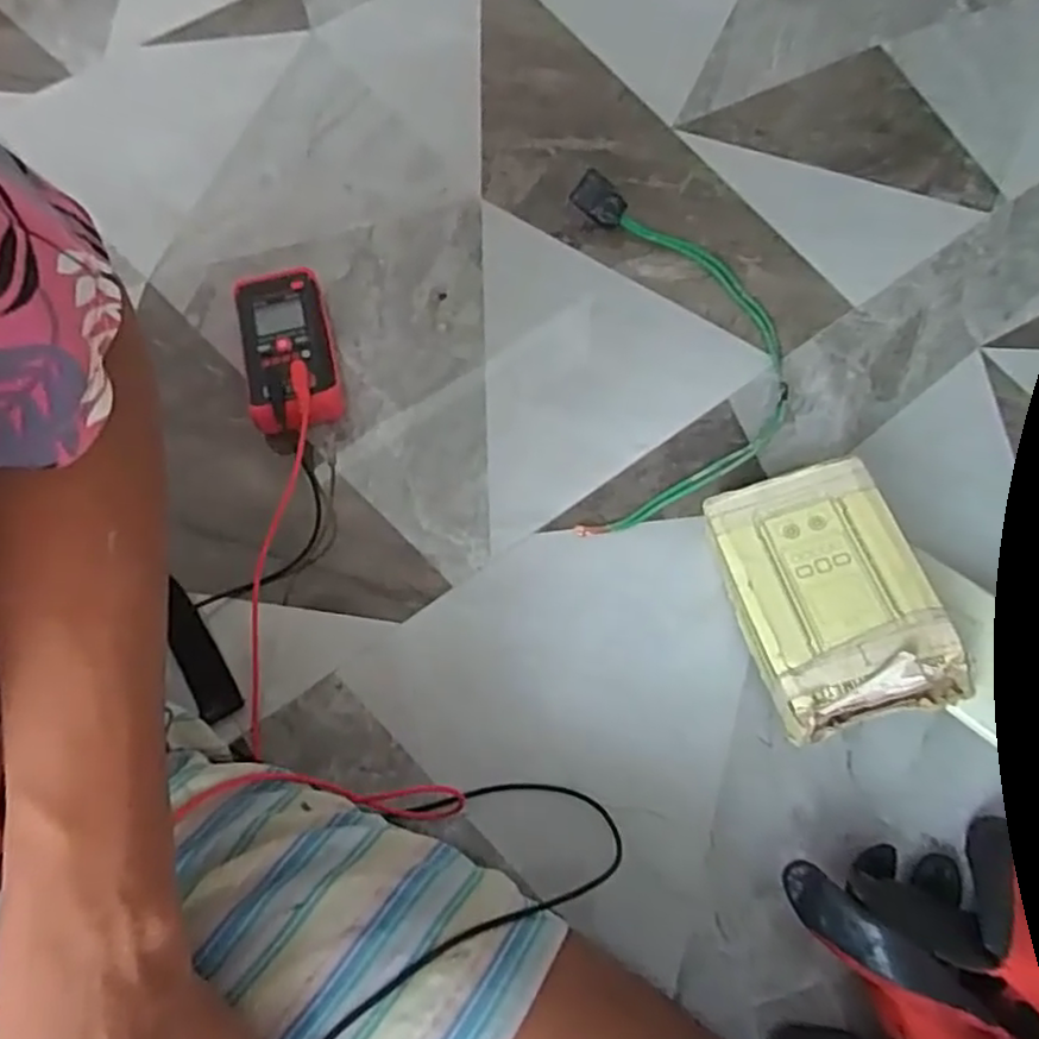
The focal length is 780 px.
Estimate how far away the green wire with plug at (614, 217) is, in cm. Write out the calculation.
Opposite edges: (593, 167), (607, 531)
Physical span ≈ 25.0 cm
Apparent span = √((607 − 593)² + (531 − 167)²) = 364 px
Distance = focal length × physical span / apparent span = 780 × 25.0 / 364 = 53.6 cm
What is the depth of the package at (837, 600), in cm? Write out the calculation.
Opposite edges: (794, 471), (876, 714)
Physical span ≈ 14.1 cm
Apparent span = √((876 − 794)² + (714 − 471)²) = 256 px
Distance = focal length × physical span / apparent span = 780 × 14.1 / 256 = 43.0 cm
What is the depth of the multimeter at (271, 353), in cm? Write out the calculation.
Opposite edges: (267, 275), (297, 434)
Physical span ≈ 11.1 cm
Apparent span = √((297 − 267)² + (434 − 275)²) = 162 px
Distance = focal length × physical span / apparent span = 780 × 11.1 / 162 = 53.4 cm
